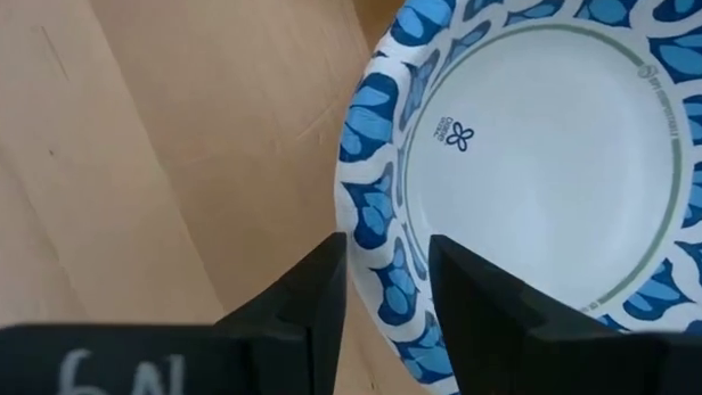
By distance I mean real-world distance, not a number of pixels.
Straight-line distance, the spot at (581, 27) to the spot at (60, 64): 19.1 cm.
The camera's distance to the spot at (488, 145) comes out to 14.8 cm.
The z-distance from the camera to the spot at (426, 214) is 14.6 cm.
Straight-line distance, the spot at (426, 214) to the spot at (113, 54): 13.2 cm.
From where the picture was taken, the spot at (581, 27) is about 13.6 cm away.
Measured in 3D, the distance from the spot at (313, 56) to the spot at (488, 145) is 7.8 cm.
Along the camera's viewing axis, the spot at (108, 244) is 13.7 cm out.
